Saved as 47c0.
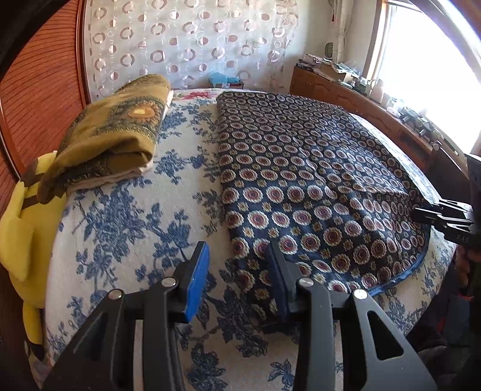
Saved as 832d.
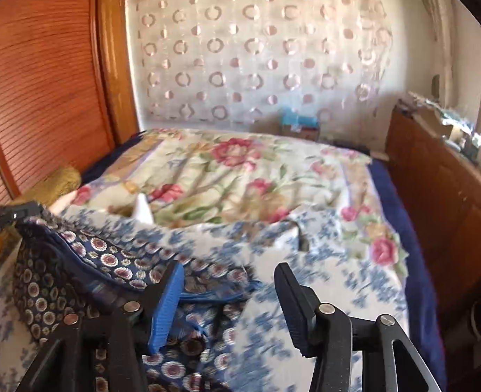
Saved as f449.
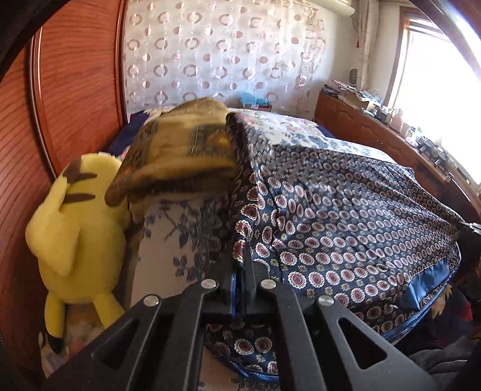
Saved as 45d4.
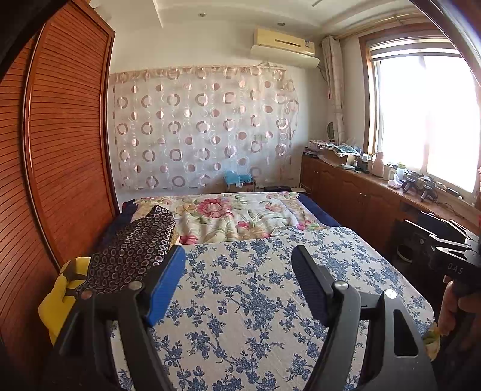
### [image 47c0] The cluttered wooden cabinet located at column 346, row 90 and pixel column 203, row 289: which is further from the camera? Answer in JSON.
{"answer": "cluttered wooden cabinet located at column 346, row 90"}

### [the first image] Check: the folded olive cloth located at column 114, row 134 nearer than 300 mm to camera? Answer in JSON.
{"answer": true}

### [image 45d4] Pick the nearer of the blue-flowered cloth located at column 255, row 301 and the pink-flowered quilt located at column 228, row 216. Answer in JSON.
{"answer": "blue-flowered cloth"}

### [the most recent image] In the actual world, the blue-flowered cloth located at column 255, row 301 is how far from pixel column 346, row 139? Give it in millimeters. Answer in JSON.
{"answer_mm": 2223}

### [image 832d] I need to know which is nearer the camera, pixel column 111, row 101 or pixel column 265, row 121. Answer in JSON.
{"answer": "pixel column 111, row 101"}

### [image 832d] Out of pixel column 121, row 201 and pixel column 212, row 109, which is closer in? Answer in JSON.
{"answer": "pixel column 121, row 201"}

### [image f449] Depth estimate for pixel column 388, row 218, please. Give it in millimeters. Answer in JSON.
{"answer_mm": 229}

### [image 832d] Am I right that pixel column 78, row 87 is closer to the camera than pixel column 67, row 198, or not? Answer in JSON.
{"answer": false}

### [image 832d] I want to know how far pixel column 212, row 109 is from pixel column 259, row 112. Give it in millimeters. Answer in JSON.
{"answer_mm": 430}

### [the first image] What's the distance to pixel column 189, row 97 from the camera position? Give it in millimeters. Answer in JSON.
{"answer_mm": 1032}

